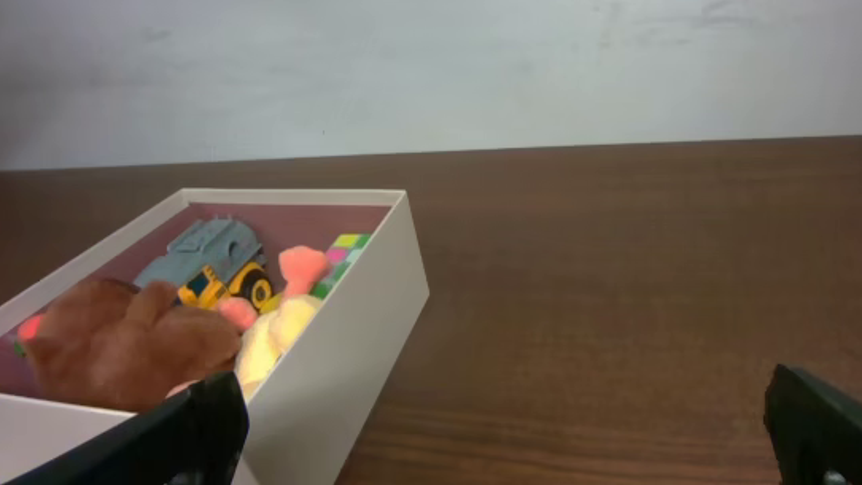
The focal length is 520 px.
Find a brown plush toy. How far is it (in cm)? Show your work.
Pixel: (121, 345)
Opposite edges: (24, 342), (237, 349)
Span in the image = sqrt((237 - 24)^2 + (349 - 342)^2) = 213 px
True span: about 11.4 cm
Distance from the camera = focal length * true span / span in the image = 520 * 11.4 / 213 = 27.8 cm
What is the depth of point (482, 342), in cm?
34.9
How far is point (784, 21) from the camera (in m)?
0.52
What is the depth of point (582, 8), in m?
0.55
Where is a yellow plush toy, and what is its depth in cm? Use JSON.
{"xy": [269, 337], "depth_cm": 27.8}
